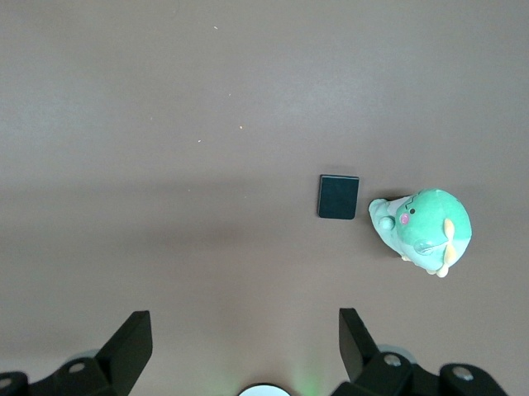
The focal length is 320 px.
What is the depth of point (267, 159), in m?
0.61
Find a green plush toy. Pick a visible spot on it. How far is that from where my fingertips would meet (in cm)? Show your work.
Where the fingertips would meet: pixel (245, 315), depth ≈ 16.4 cm
Green plush toy: pixel (425, 226), depth ≈ 45.5 cm
Ahead = object depth − fingertip depth = 45.5 − 16.4 = 29.1 cm
Right of the fingertips ≈ 23.8 cm
Down from the fingertips ≈ -2.1 cm
Distance = √(ahead² + right² + down²) = √(29.1² + 23.8² + (-2.1)²) = 37.7 cm
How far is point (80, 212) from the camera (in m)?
0.64
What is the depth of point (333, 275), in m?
0.65
